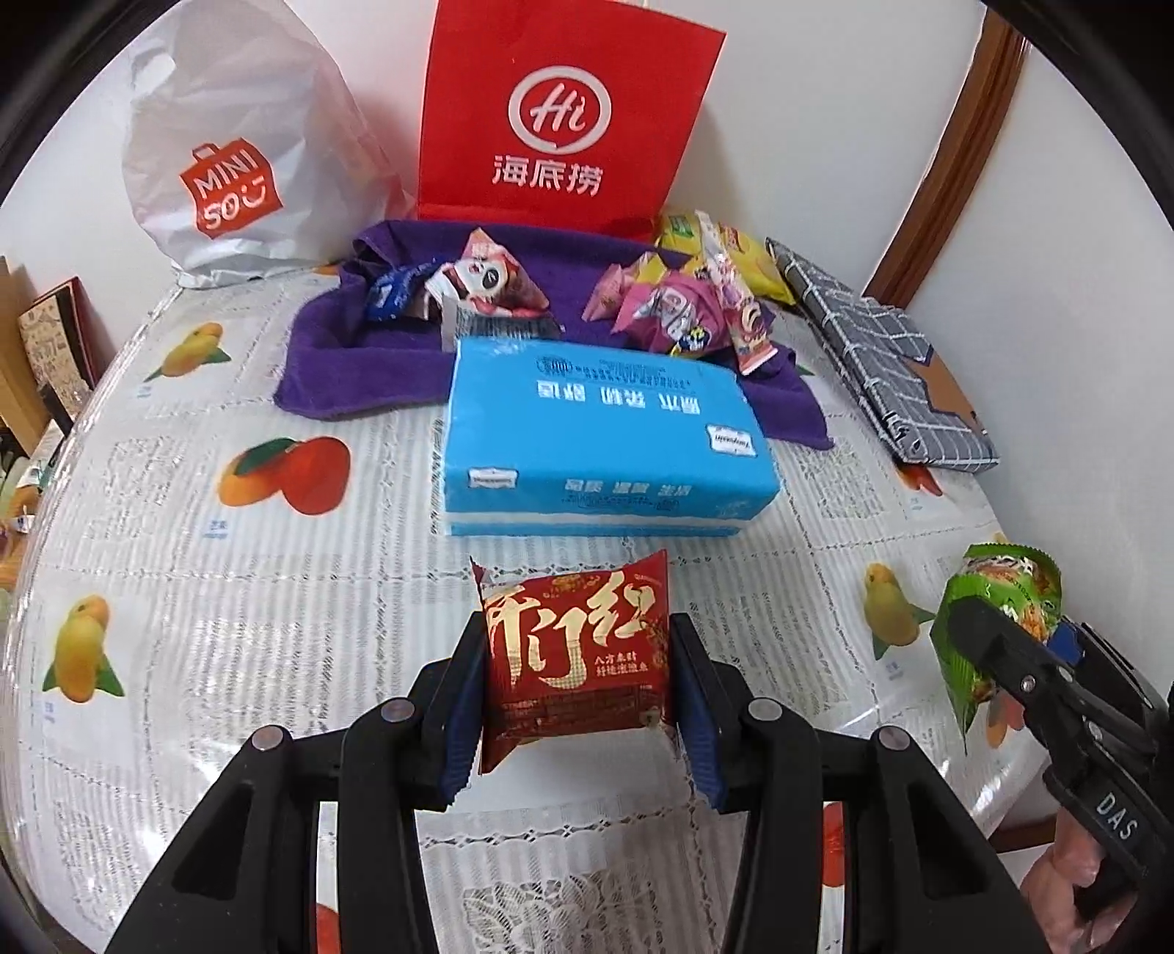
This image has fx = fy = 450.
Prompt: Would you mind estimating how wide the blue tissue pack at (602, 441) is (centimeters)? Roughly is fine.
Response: About 9 centimeters.

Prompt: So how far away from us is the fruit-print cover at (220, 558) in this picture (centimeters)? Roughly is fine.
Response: About 17 centimeters.

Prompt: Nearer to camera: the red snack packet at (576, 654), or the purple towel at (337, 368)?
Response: The red snack packet.

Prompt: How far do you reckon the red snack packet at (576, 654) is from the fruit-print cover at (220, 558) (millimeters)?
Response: About 195 millimeters.

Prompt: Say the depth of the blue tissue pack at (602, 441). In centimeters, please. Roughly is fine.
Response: About 19 centimeters.

